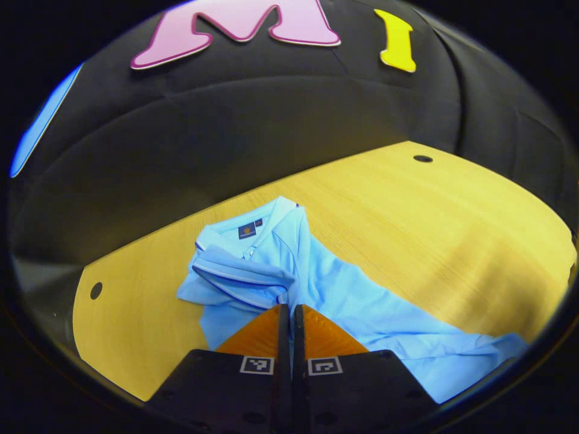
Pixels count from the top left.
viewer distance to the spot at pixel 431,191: 27.4 centimeters
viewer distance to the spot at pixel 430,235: 19.8 centimeters
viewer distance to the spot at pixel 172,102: 18.8 centimeters
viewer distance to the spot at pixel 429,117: 43.5 centimeters
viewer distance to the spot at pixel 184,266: 24.0 centimeters
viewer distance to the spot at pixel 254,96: 24.3 centimeters
